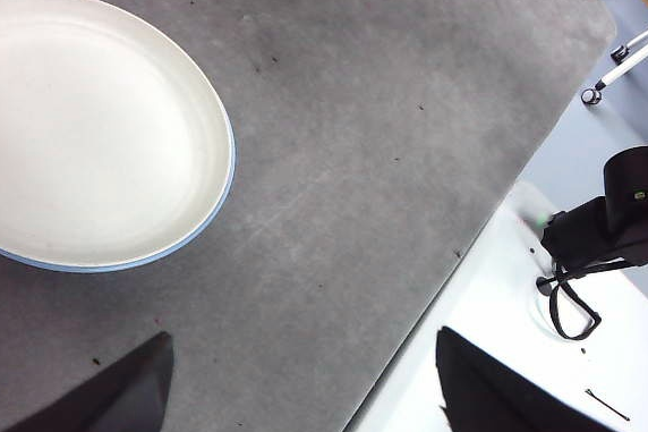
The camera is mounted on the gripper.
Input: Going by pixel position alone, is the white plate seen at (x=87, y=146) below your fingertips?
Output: no
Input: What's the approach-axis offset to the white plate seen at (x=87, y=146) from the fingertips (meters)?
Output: 0.243 m
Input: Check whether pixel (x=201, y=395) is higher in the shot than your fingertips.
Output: no
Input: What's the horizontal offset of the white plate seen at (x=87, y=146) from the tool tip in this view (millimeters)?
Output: left by 150 mm
